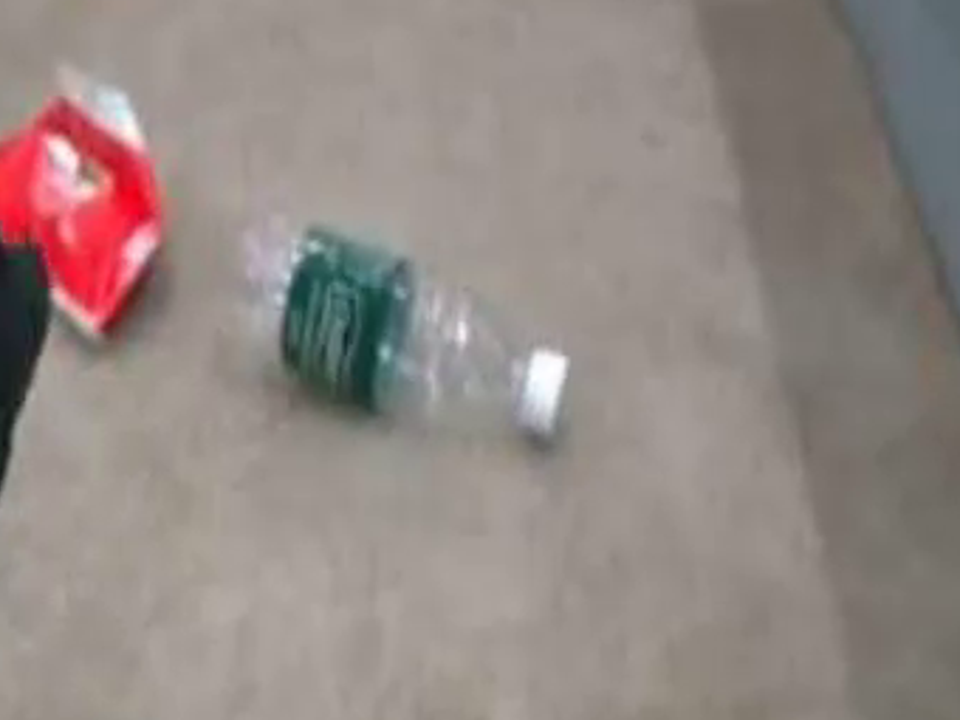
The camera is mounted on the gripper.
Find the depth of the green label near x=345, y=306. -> roughly 0.702 m
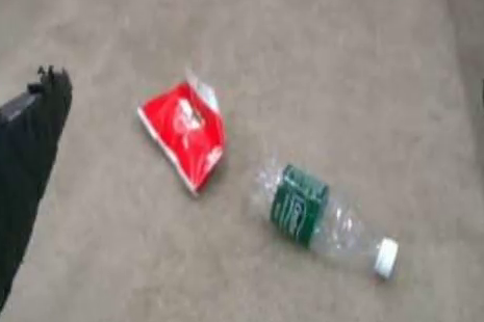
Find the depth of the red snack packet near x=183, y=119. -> roughly 0.714 m
